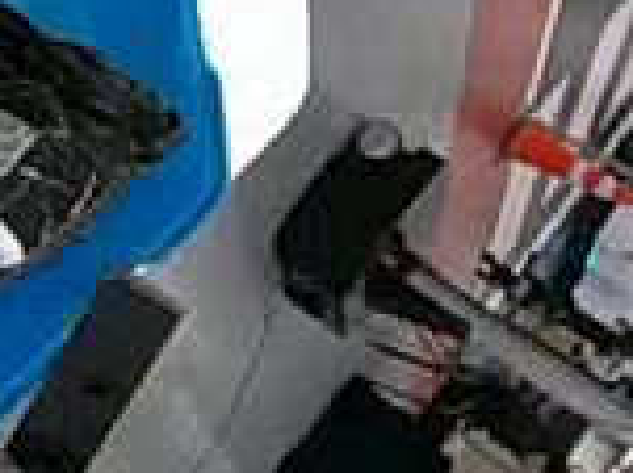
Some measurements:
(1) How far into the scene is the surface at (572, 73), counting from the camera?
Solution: It's roughly 209.9 in from the lens.
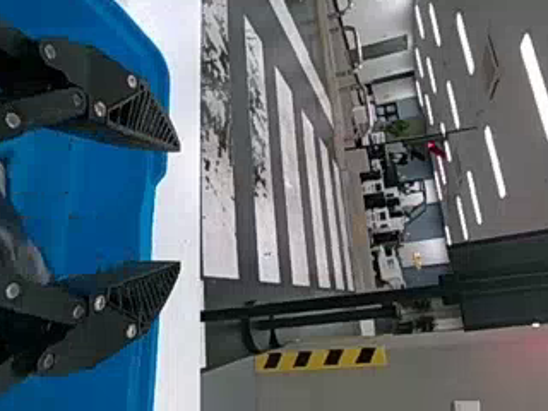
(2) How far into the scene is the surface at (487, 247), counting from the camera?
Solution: It's roughly 55.3 in from the lens.
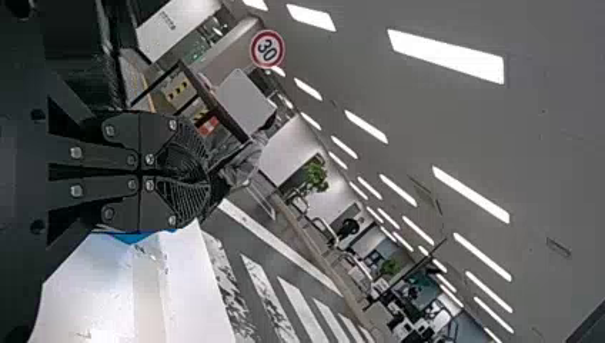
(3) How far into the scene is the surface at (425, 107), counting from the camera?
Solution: It's roughly 148.1 in from the lens.
